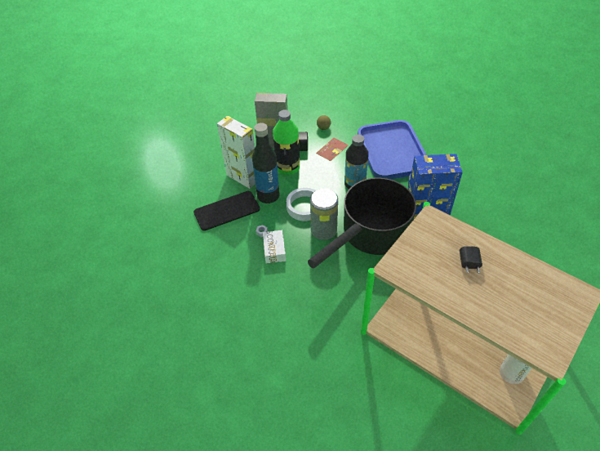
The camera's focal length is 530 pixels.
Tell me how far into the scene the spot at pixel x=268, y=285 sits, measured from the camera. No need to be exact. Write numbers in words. Four feet.
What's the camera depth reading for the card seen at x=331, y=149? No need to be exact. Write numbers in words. Five feet.
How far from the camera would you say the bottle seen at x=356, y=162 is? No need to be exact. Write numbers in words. Four feet.
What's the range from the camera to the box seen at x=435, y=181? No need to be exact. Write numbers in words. Four feet.
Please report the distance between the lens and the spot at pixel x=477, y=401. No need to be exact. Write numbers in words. Three feet.
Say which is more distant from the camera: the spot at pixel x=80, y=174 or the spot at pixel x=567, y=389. The spot at pixel x=80, y=174.
